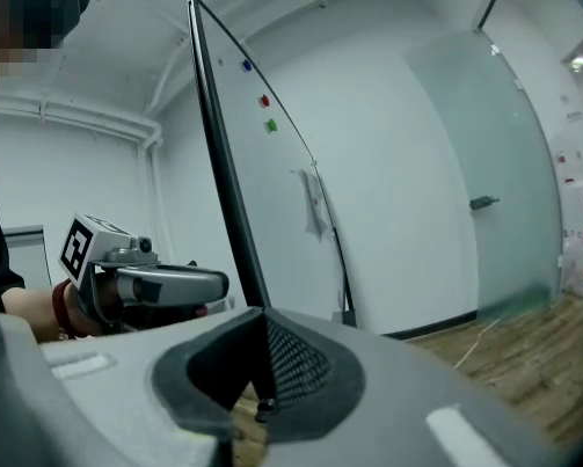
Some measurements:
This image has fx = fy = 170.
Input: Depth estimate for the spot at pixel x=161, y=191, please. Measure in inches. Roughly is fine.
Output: 71 in
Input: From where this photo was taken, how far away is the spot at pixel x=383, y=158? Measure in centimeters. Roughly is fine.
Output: 123 cm
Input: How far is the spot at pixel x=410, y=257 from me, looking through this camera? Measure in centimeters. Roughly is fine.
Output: 127 cm
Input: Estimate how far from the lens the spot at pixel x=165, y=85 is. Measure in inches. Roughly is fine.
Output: 53 in
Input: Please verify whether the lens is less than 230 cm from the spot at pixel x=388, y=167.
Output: yes
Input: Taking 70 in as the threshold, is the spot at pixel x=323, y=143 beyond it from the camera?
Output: no
